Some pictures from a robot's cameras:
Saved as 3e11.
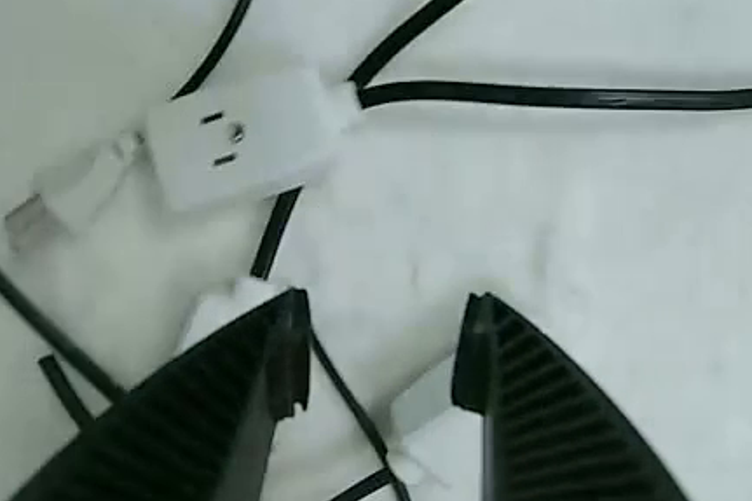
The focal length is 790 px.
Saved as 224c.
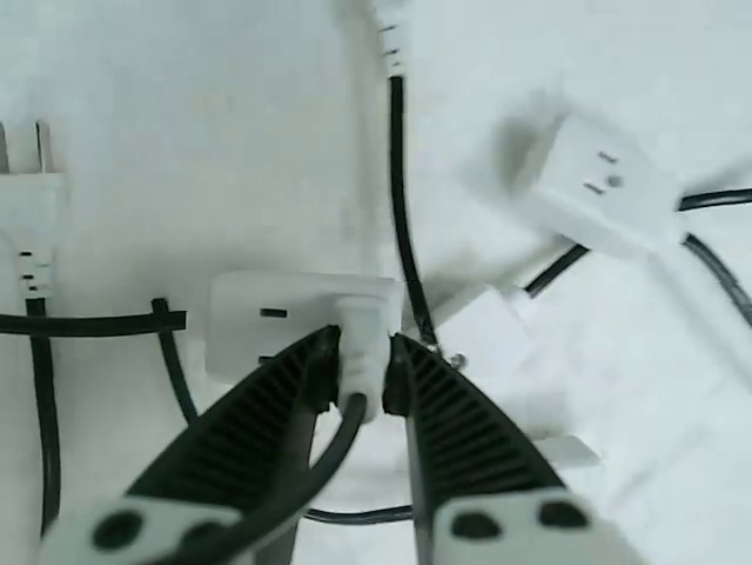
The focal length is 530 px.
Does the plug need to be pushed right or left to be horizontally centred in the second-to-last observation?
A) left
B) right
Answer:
B)
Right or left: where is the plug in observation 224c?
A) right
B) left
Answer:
A)
